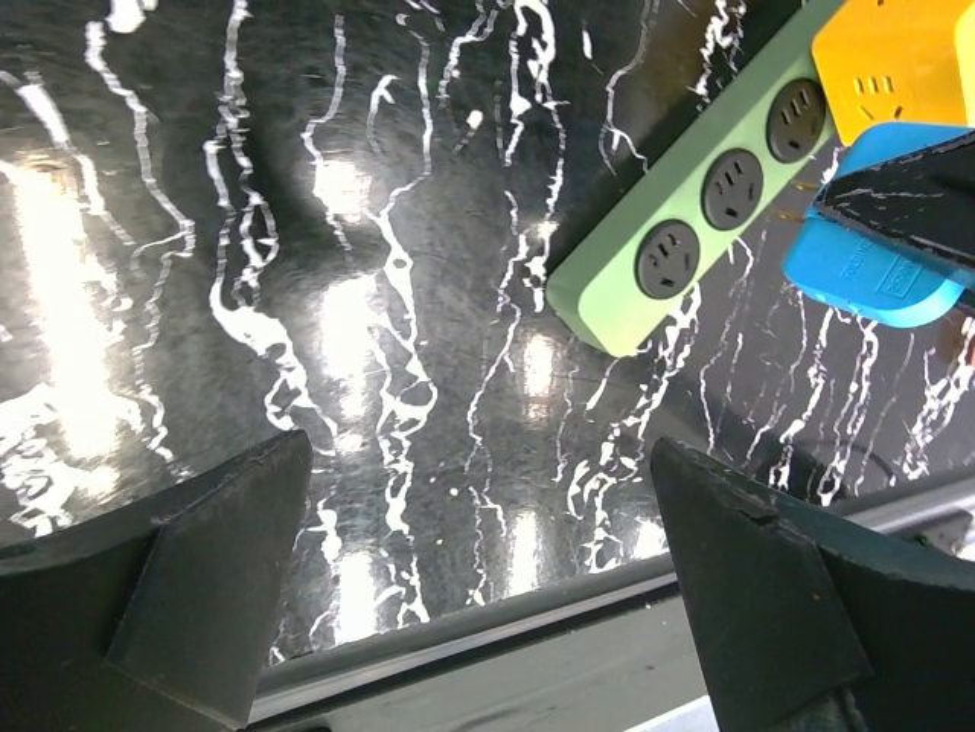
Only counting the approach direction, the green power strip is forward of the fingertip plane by 11.3 cm.
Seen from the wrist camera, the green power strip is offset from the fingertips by 4.7 cm right.
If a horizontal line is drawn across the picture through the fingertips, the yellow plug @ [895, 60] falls above it.
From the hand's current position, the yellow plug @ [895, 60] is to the right.
